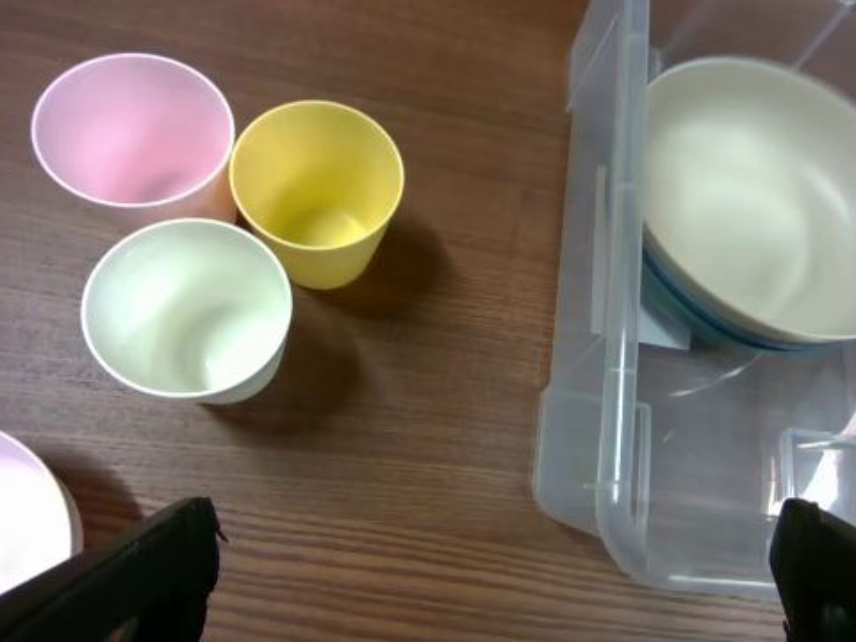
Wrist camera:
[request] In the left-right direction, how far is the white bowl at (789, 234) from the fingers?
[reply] 19.4 centimetres to the right.
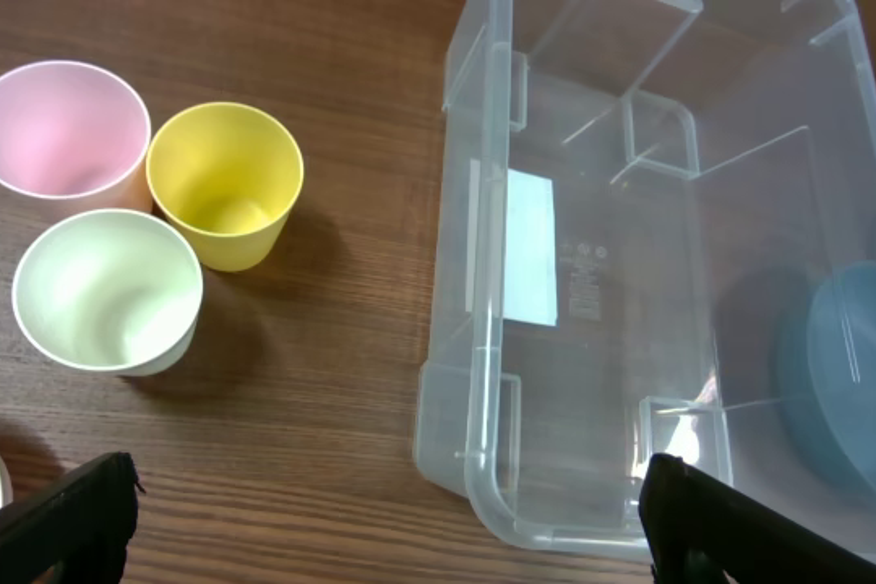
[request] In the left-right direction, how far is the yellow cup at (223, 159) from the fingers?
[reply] 10.0 centimetres to the left.
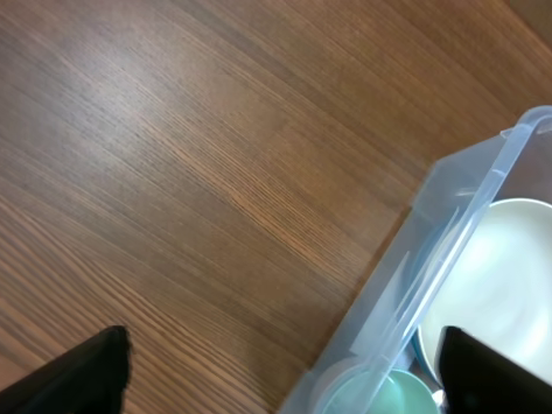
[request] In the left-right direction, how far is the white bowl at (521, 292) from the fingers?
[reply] 25.2 centimetres to the right.
